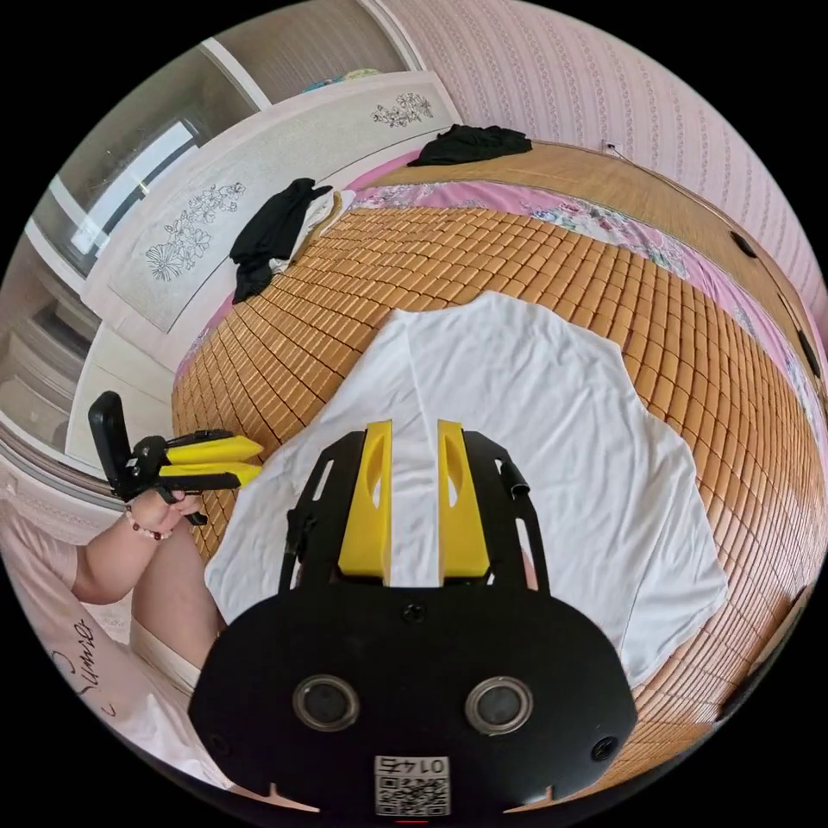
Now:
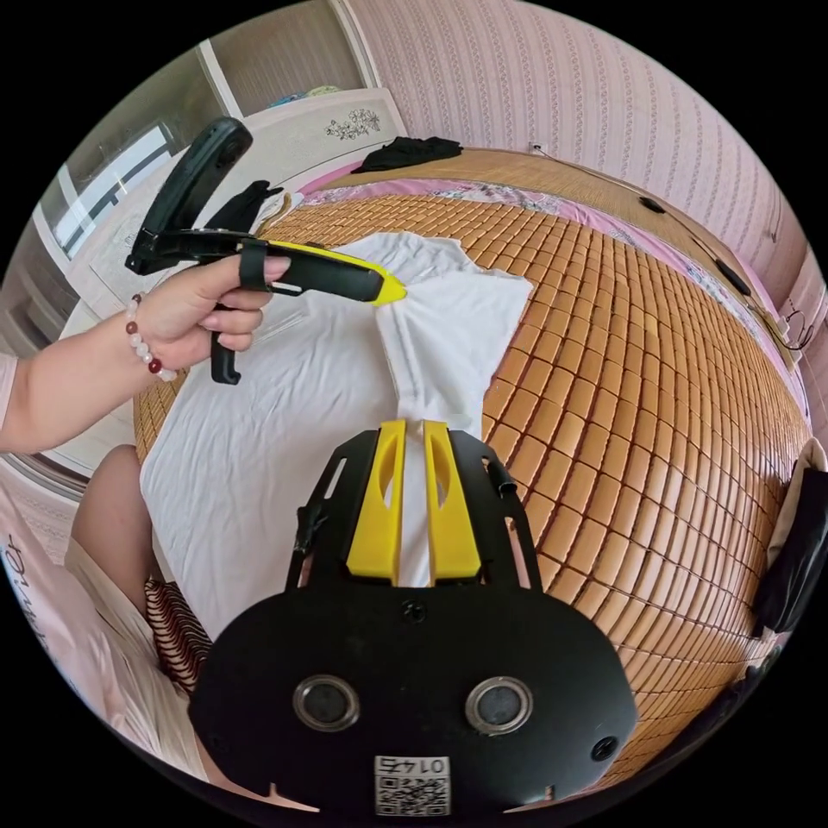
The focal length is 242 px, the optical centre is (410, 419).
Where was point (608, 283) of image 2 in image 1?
[745, 426]
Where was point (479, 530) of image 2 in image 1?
on the gripper
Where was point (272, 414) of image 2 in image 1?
hidden
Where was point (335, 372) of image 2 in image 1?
hidden
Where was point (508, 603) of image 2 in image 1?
on the gripper
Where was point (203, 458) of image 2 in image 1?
hidden
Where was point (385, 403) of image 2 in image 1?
hidden
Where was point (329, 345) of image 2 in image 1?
hidden
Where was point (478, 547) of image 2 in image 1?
on the gripper
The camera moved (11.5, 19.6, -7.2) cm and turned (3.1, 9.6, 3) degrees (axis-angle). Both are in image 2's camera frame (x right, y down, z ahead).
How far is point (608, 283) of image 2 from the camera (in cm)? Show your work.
Match in image 1: (745, 426)
Lens distortion: too large to triangulate
Depth: about 25.4 cm
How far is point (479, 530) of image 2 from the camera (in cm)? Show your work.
Match in image 1: it moves with the camera, so can't triangulate
Depth: about 6.6 cm
